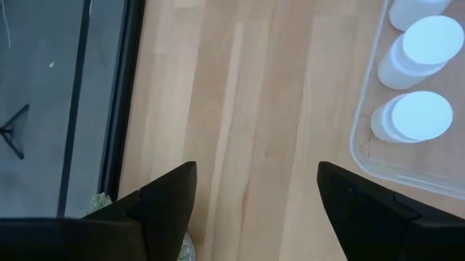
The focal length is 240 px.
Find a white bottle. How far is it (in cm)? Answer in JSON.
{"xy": [429, 44], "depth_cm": 16.5}
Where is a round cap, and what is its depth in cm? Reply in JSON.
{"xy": [422, 115], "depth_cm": 16.1}
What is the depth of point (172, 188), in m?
0.078
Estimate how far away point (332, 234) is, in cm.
24.4
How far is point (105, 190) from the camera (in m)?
0.335
